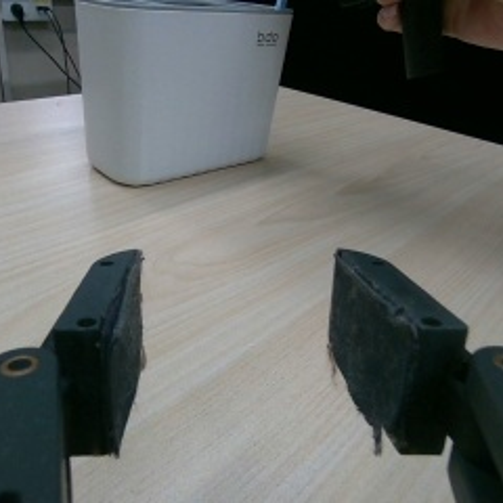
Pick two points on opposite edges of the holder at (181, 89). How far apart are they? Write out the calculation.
Physical span ≈ 14.4 cm
Opposite edges: (82, 93), (277, 93)
Span in the image = 277 - 82 = 195 px
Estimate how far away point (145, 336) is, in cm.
18.9
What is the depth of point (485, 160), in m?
0.435
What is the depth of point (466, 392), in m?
0.068
